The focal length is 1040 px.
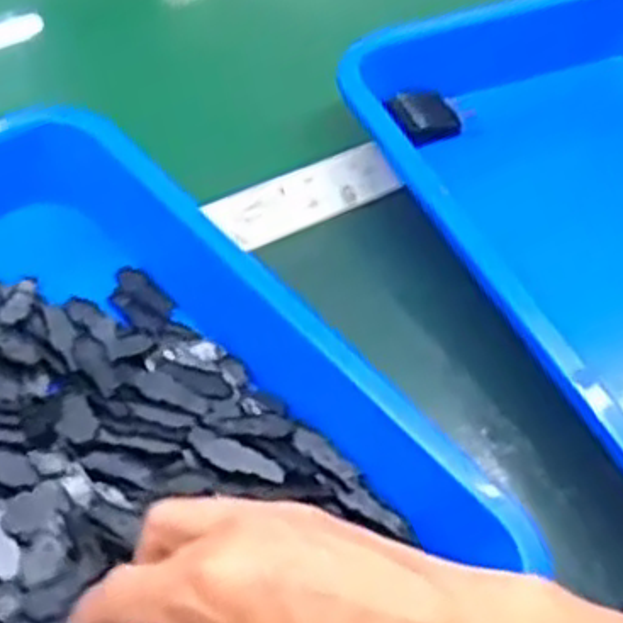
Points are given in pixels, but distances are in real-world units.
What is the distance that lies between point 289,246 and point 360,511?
186 millimetres

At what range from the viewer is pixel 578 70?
0.71 m

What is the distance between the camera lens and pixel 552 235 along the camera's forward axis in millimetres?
756

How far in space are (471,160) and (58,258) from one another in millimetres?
323

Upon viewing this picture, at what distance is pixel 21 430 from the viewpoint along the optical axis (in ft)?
1.50

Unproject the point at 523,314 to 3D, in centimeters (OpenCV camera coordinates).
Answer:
(10.0, 0.3, 52.1)

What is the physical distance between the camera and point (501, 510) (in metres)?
0.45

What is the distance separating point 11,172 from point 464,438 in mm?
282

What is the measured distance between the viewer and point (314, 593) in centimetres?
33.7

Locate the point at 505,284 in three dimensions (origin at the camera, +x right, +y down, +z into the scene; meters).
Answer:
(0.092, -0.012, 0.526)

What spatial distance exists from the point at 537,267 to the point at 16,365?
409 millimetres

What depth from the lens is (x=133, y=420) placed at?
466 millimetres

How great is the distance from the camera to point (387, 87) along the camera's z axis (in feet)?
2.47

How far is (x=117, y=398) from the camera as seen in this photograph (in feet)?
1.57

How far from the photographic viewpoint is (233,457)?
18.38 inches

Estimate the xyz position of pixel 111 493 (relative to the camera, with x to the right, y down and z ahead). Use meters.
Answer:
(-0.088, 0.080, 0.449)
